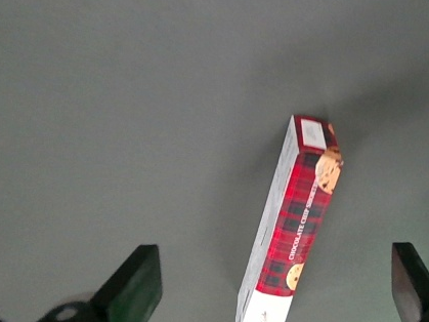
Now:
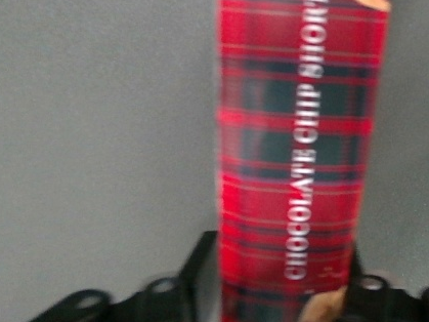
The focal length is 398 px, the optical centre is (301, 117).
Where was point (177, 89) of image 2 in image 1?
[239, 173]
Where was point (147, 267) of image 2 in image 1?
[206, 239]
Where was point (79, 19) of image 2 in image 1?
[207, 142]
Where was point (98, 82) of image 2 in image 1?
[208, 165]
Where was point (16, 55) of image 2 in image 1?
[177, 150]
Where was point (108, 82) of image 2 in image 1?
[211, 166]
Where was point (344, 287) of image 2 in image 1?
on the gripper
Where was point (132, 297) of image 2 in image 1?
on the gripper
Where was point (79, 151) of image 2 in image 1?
[191, 189]
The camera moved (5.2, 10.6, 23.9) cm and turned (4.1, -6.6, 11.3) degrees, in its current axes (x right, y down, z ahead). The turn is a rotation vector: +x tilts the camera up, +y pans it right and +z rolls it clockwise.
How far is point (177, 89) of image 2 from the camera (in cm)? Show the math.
Same point in image 1: (239, 173)
Lens distortion: small
Without the rotation = (239, 173) rotated by (-4.1, 6.6, -11.3) degrees = (300, 208)
Shift in x = 300 - 177 = 123 px
Pixels from centre = 300 - 301 = -1 px
Depth = (focal length · move right - pixels from centre · move ahead) / shift = (398 · 5.2 - (-1) · 23.9) / 123 = (2069.6 - (-23.9)) / 123 = 2093.5 / 123 = 17.0 cm
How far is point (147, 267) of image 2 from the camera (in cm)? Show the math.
Same point in image 1: (206, 239)
Lens distortion: small
Without the rotation = (206, 239) rotated by (-4.1, 6.6, -11.3) degrees = (280, 280)
Shift in x = 280 - 147 = 133 px
Pixels from centre = 280 - 301 = -21 px
Depth = (focal length · move right - pixels from centre · move ahead) / shift = (398 · 5.2 - (-21) · 23.9) / 133 = (2069.6 - (-501.9)) / 133 = 2571.5 / 133 = 19.3 cm
